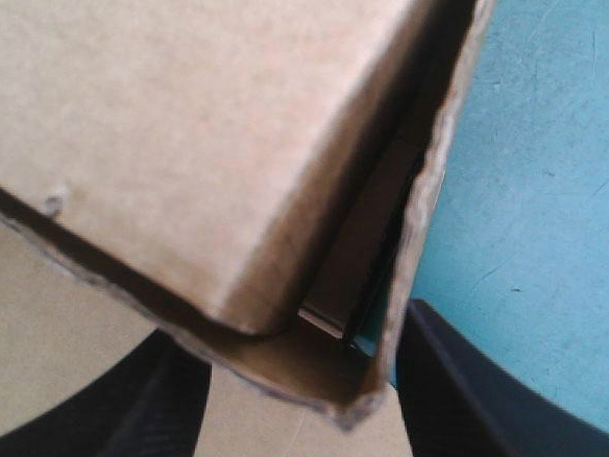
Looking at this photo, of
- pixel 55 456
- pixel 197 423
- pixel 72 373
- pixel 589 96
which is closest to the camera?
pixel 55 456

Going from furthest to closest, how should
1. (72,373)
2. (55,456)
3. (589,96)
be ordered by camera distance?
(72,373), (589,96), (55,456)

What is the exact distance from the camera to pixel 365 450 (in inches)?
9.90

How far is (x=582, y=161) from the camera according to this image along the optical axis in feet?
0.789

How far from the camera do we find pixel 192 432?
0.108 m

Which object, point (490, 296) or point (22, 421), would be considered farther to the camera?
point (22, 421)

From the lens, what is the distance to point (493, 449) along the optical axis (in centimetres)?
6.9

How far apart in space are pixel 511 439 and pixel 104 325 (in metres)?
0.256

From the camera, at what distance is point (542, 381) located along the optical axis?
238 millimetres

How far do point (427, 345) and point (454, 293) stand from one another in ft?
0.514

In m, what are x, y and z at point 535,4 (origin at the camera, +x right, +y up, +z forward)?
(0.112, 0.109, 0.249)

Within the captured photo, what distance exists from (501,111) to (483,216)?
0.171 ft

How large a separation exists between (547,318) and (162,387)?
8.01 inches

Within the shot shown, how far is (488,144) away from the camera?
0.819ft

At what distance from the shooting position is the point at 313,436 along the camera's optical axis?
25.7 centimetres

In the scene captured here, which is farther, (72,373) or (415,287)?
(72,373)

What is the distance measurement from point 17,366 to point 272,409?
0.490 ft

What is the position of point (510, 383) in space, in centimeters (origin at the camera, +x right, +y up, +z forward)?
(3.4, -2.5, 8.7)

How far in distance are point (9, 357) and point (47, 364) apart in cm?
2.5

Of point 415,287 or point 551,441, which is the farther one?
point 415,287

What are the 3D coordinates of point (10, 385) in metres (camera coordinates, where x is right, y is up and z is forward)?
(-0.164, -0.088, 0.294)

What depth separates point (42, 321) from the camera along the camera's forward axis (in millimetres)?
293

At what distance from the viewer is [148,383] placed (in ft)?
0.273
